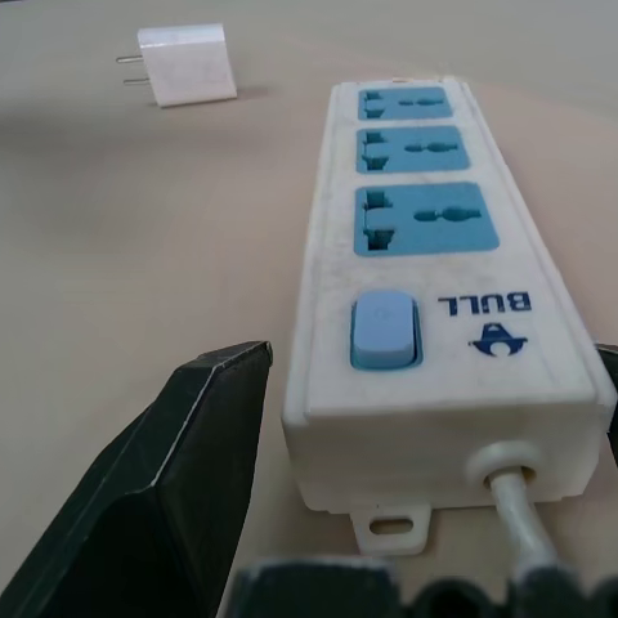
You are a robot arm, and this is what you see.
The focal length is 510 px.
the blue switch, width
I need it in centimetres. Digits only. 1.1
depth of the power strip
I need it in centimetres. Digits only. 8.4
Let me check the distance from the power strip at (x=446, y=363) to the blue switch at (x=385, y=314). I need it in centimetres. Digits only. 1.4
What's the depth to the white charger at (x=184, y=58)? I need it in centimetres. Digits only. 25.0
